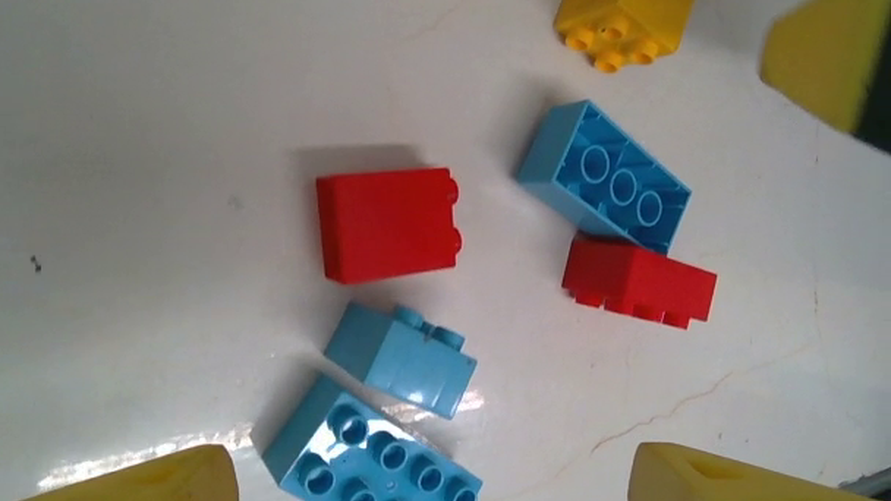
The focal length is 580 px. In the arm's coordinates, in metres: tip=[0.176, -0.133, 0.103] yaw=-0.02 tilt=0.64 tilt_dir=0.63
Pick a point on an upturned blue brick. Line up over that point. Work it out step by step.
Upturned blue brick: pixel (605, 179)
Where the gripper would land: (276, 357)
Offset right in the image ≈ 0.112 m
Offset up in the image ≈ 0.053 m
Image right, in the arm's axes = (cos(yaw), sin(yaw)) = (cos(-0.02), sin(-0.02)) = (1.000, -0.020)
Image up, in the arm's axes = (-sin(yaw), cos(yaw)) = (0.020, 1.000)
Move = offset right × image right + offset up × image up = 0.112 × (1.000, -0.020) + 0.053 × (0.020, 1.000) = (0.113, 0.051) m
New position = tip + move = (0.176, -0.133) + (0.113, 0.051) = (0.289, -0.082) m
Distance to move = √(0.113² + 0.051²) = 0.124 m
Lined up to begin with (within 0.02 m)? 0.124 ≥ 0.02, so no
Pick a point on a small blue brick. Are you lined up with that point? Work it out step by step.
Small blue brick: pixel (400, 359)
Where the gripper would land: (276, 357)
Offset right in the image ≈ 0.025 m
Offset up in the image ≈ 0.002 m
Image right, in the arm's axes = (cos(yaw), sin(yaw)) = (cos(-0.02), sin(-0.02)) = (1.000, -0.020)
Image up, in the arm's axes = (-sin(yaw), cos(yaw)) = (0.020, 1.000)
Move = offset right × image right + offset up × image up = 0.025 × (1.000, -0.020) + 0.002 × (0.020, 1.000) = (0.025, 0.002) m
New position = tip + move = (0.176, -0.133) + (0.025, 0.002) = (0.201, -0.131) m
Distance to move = √(0.025² + 0.002²) = 0.025 m
Lined up (within 0.02 m)? 0.025 ≥ 0.02, so no
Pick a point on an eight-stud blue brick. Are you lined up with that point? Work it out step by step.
Eight-stud blue brick: pixel (371, 482)
Where the gripper would land: (276, 357)
Offset right in the image ≈ 0.022 m
Offset up in the image ≈ -0.038 m
Image right, in the arm's axes = (cos(yaw), sin(yaw)) = (cos(-0.02), sin(-0.02)) = (1.000, -0.020)
Image up, in the arm's axes = (-sin(yaw), cos(yaw)) = (0.020, 1.000)
Move = offset right × image right + offset up × image up = 0.022 × (1.000, -0.020) + (-0.038) × (0.020, 1.000) = (0.021, -0.038) m
New position = tip + move = (0.176, -0.133) + (0.021, -0.038) = (0.197, -0.171) m
Distance to move = √(0.021² + (-0.038)²) = 0.043 m
Lined up (within 0.02 m)? 0.043 ≥ 0.02, so no
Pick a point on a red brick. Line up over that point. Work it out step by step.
Red brick: pixel (389, 223)
Where the gripper would land: (276, 357)
Offset right in the image ≈ 0.030 m
Offset up in the image ≈ 0.040 m
Image right, in the arm's axes = (cos(yaw), sin(yaw)) = (cos(-0.02), sin(-0.02)) = (1.000, -0.020)
Image up, in the arm's axes = (-sin(yaw), cos(yaw)) = (0.020, 1.000)
Move = offset right × image right + offset up × image up = 0.030 × (1.000, -0.020) + 0.040 × (0.020, 1.000) = (0.031, 0.039) m
New position = tip + move = (0.176, -0.133) + (0.031, 0.039) = (0.207, -0.094) m
Distance to move = √(0.031² + 0.039²) = 0.050 m
Lined up to begin with (within 0.02 m)? 0.050 ≥ 0.02, so no
